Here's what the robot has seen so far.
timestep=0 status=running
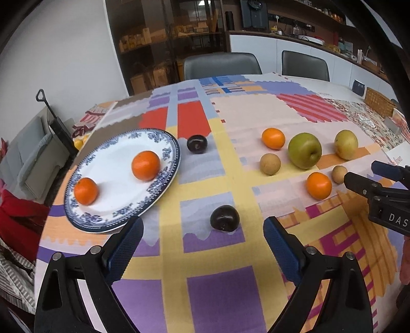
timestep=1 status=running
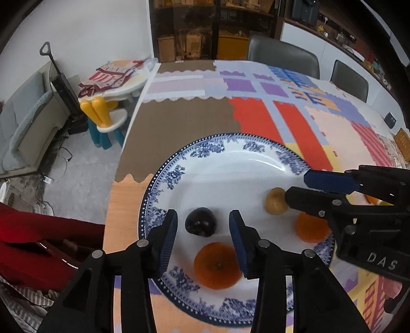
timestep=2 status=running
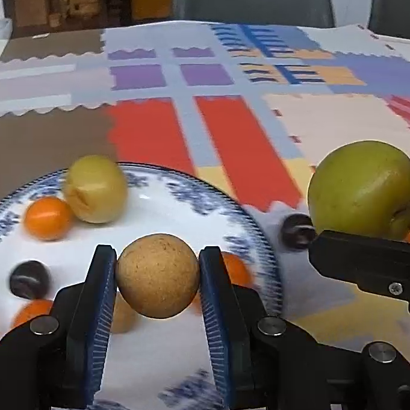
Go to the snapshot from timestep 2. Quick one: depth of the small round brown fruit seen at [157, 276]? Along the camera's viewing axis, the small round brown fruit seen at [157, 276] is 107 mm out.
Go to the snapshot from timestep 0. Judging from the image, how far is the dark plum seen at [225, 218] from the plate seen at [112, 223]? The dark plum seen at [225, 218] and the plate seen at [112, 223] are 125 mm apart.
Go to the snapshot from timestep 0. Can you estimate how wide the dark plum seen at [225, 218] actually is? The breadth of the dark plum seen at [225, 218] is about 28 mm.
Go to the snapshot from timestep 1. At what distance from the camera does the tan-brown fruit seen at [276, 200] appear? The camera depth at the tan-brown fruit seen at [276, 200] is 142 mm.
